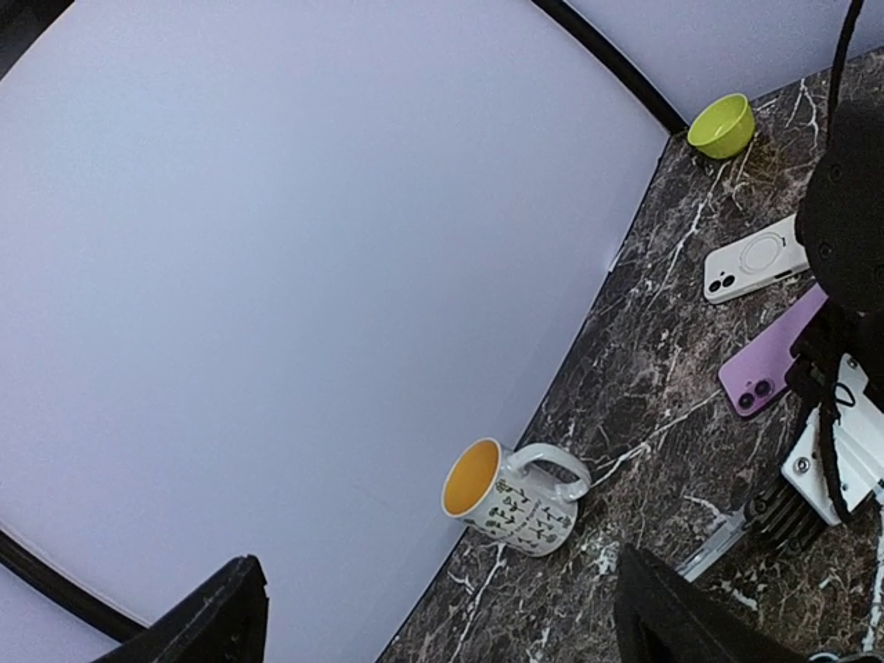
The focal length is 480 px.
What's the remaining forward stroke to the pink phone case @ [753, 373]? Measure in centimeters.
24.5
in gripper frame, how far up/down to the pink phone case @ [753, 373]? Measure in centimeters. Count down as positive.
8.8
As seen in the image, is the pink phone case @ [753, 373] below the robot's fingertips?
no
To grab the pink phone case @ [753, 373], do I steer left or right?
right
